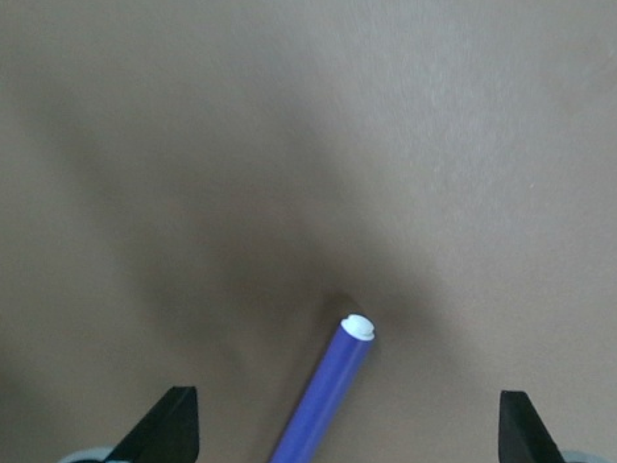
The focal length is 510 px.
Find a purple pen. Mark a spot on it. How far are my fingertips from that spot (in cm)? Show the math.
Where the fingertips would meet: at (350, 402), depth ≈ 16.4 cm
Purple pen: at (309, 416), depth ≈ 21.6 cm
Ahead = object depth − fingertip depth = 21.6 − 16.4 = 5.2 cm
Right of the fingertips ≈ -2.1 cm
Down from the fingertips ≈ 2.6 cm
Straight-line distance = √(ahead² + right² + down²) = √(5.2² + (-2.1)² + 2.6²) = 6.2 cm
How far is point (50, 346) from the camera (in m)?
0.22
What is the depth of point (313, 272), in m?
0.22
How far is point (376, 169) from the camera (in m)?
0.21
